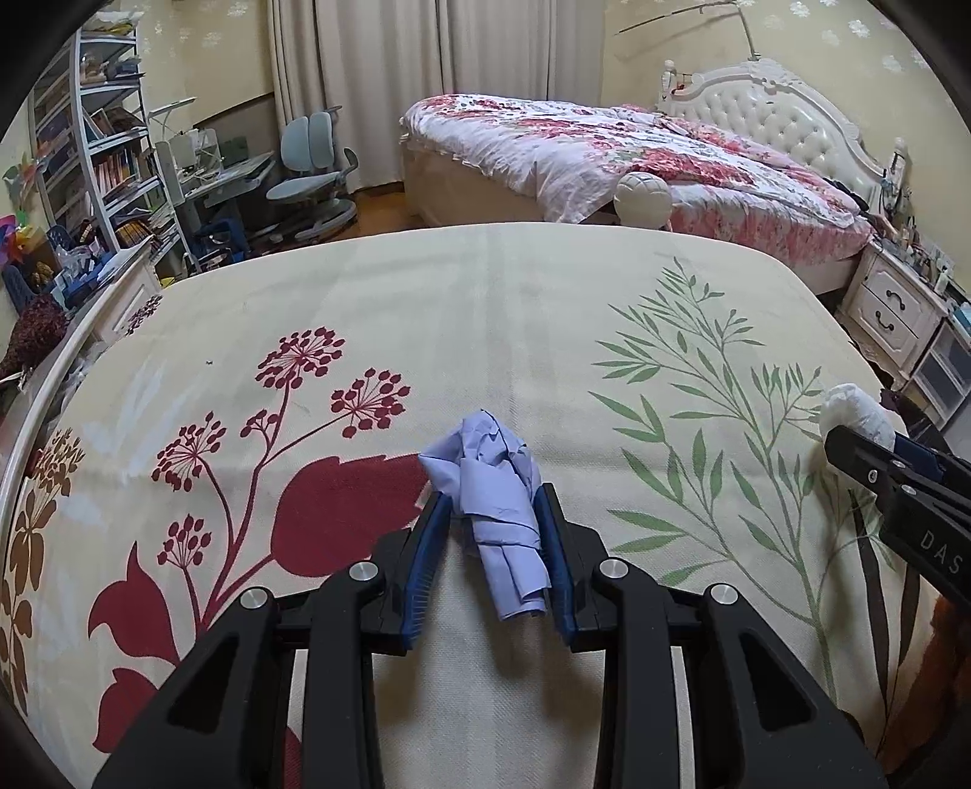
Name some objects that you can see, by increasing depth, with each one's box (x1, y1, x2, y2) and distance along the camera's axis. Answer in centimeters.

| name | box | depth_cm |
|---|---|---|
| desk | [180, 153, 276, 237] | 126.7 |
| blue office chair | [266, 107, 359, 242] | 162.4 |

